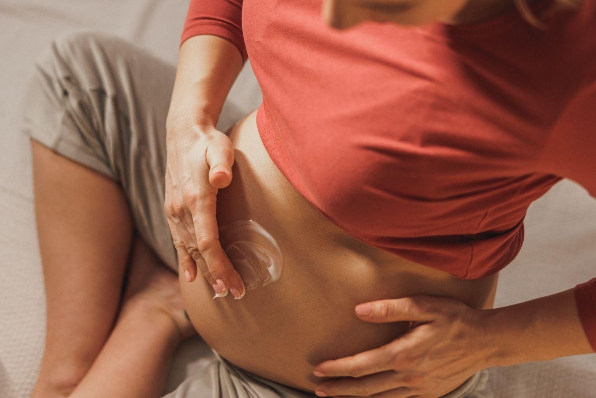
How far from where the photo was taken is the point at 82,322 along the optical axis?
893 mm

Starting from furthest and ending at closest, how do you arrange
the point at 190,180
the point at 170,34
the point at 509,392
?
1. the point at 170,34
2. the point at 509,392
3. the point at 190,180

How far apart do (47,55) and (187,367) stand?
0.53 meters

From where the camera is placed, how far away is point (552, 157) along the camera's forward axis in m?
0.50

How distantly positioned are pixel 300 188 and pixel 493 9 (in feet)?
0.85

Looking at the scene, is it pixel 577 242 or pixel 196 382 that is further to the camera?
pixel 577 242

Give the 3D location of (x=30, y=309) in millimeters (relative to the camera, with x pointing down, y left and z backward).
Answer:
(171, 417, -942)

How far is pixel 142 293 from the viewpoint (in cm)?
99

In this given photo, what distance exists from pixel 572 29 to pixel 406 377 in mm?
408

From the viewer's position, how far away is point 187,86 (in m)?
0.82

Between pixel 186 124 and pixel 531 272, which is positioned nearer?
pixel 186 124

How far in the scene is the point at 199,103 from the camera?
80 centimetres

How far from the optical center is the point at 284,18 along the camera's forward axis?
0.61m

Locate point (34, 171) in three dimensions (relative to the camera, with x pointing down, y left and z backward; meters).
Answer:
(-0.04, 0.41, -0.92)

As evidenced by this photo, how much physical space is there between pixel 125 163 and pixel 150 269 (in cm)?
20

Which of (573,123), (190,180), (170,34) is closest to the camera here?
(573,123)

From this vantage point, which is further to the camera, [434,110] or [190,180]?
[190,180]

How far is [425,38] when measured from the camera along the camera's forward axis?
0.51m

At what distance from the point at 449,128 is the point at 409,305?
0.23 meters

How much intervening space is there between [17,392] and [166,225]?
0.32m

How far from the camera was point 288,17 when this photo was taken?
608mm

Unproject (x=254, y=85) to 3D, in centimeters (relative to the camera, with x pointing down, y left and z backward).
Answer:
(-22, 9, -120)

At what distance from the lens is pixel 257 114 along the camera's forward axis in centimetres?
75
